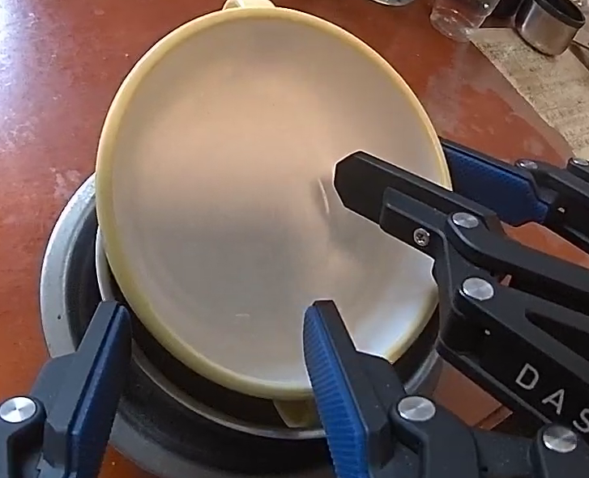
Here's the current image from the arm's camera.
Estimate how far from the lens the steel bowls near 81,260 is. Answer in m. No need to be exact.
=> 0.15 metres
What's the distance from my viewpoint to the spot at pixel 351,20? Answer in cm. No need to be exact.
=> 36 centimetres
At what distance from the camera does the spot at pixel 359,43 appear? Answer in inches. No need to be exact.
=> 6 inches
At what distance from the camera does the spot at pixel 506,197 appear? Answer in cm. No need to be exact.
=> 15 centimetres
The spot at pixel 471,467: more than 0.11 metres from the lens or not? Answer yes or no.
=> no
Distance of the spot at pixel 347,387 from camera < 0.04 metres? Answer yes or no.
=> no
